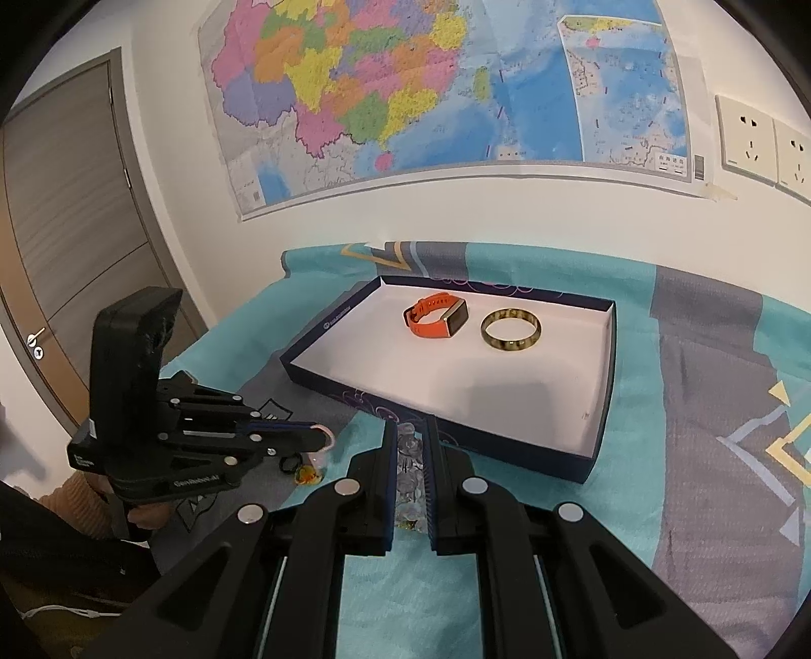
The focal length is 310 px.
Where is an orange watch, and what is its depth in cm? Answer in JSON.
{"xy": [451, 321], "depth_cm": 31.2}
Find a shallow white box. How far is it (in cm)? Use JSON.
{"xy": [533, 408], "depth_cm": 22.5}
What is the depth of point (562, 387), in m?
0.23
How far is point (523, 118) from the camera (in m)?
0.26
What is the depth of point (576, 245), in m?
0.33
